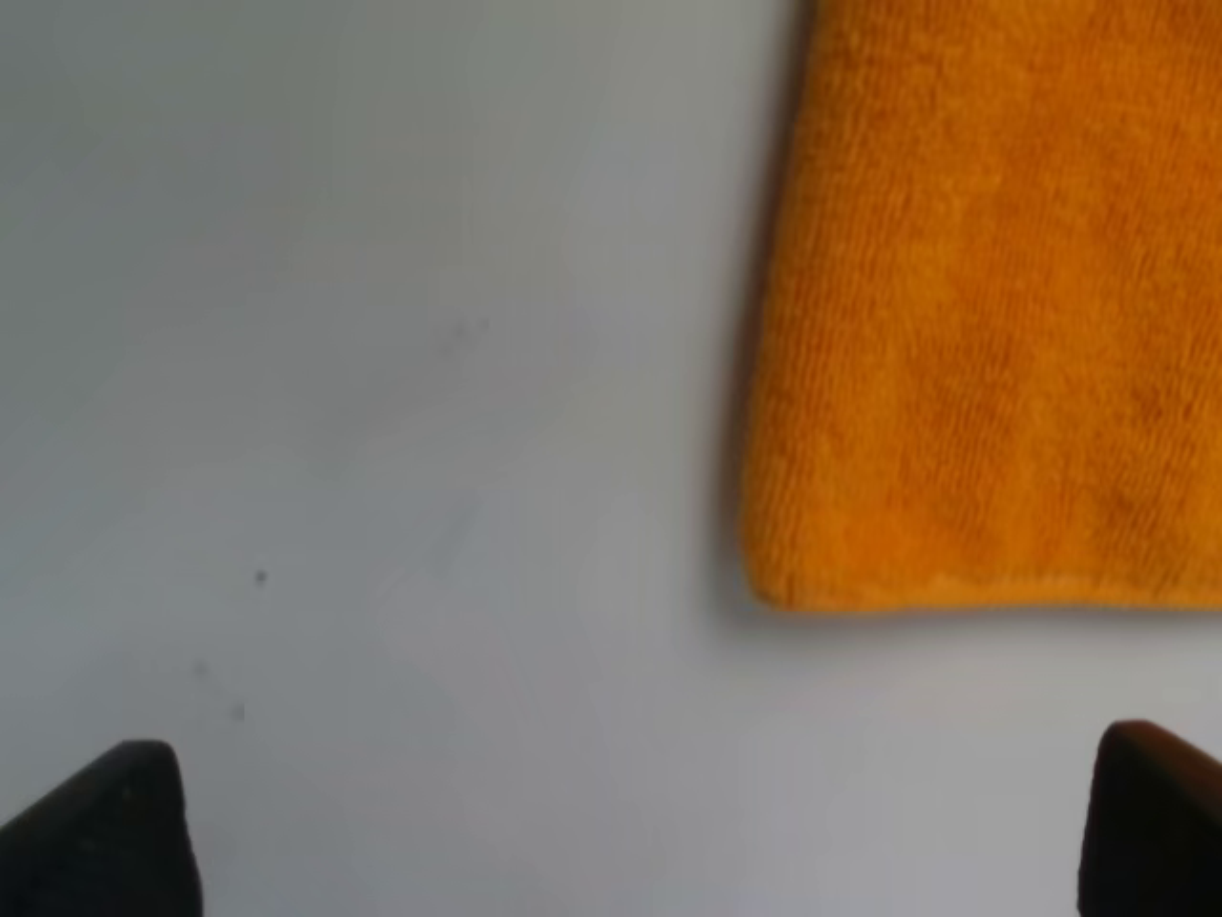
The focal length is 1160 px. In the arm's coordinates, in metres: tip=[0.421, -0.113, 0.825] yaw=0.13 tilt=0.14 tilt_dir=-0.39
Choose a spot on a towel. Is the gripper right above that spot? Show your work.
Towel: pixel (986, 421)
Where the gripper would land: (553, 406)
Gap right in the picture: about 0.074 m
Gap up in the picture: about -0.003 m
Picture right, in the arm's axes = (cos(yaw), sin(yaw)) = (cos(0.13), sin(0.13)) = (0.992, 0.130)
Picture up, in the arm's axes = (-sin(yaw), cos(yaw)) = (-0.130, 0.992)
Move = gap right * picture right + gap up * picture up = 0.074 * (0.992, 0.130) + (-0.003) * (-0.130, 0.992) = (0.074, 0.007) m
Goal = tip + move = (0.421, -0.113) + (0.074, 0.007) = (0.495, -0.106) m
Distance to move = sqrt(0.074^2 + 0.007^2) = 0.074 m
Lined up (within 0.02 m)? 0.074 >= 0.02, so no
